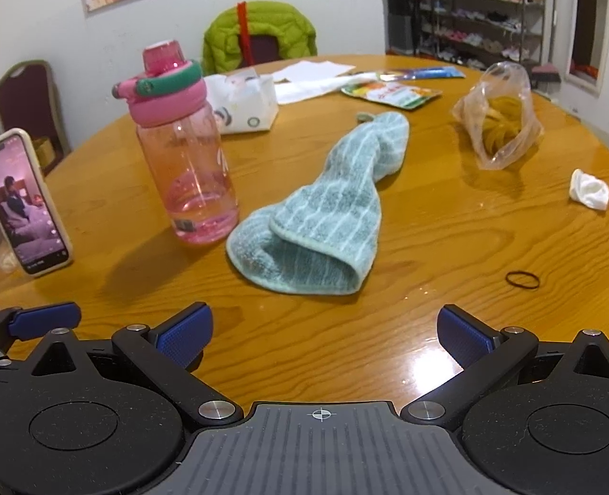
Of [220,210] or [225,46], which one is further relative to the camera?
[225,46]

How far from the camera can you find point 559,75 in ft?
6.688

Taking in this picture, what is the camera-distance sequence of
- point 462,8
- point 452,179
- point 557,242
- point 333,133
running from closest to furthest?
point 557,242
point 452,179
point 333,133
point 462,8

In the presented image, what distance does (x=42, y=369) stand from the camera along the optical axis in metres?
0.068

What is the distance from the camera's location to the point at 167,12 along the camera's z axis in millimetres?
1331

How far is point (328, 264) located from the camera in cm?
28.0

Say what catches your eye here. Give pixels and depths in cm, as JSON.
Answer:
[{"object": "teal striped cloth", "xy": [313, 222], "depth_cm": 28.5}]

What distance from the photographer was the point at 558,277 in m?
0.248

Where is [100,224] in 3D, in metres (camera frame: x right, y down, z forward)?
(-0.264, -0.026, 0.404)

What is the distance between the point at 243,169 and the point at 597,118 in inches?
111.69

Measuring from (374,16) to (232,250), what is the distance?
6.187 ft

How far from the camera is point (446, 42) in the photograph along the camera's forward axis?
2967 millimetres

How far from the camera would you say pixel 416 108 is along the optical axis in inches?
20.72

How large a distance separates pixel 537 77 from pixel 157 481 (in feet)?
10.280

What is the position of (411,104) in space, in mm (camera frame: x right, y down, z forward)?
(174, -234, 531)

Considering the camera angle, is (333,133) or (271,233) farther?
(333,133)

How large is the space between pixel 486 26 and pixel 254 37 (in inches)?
92.38

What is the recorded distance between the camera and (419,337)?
23.9 centimetres
